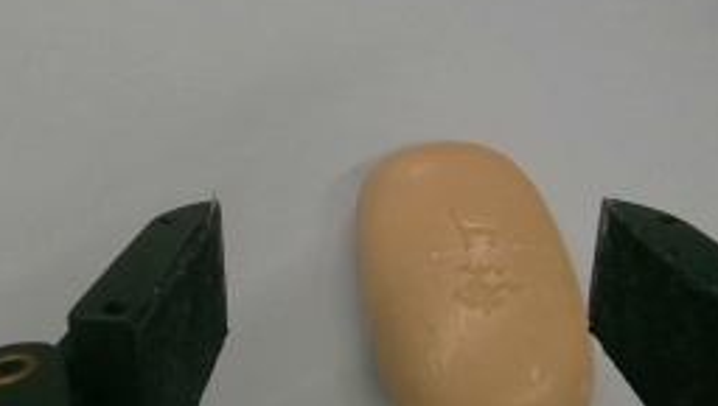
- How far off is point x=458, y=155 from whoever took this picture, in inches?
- 7.0 inches
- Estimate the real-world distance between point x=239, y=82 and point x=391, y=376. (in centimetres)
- 12.2 centimetres
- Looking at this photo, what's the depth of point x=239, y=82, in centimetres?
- 21.8 centimetres
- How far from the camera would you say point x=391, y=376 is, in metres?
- 0.148 metres
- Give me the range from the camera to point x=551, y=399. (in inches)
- 5.6 inches
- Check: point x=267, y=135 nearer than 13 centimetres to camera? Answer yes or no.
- no
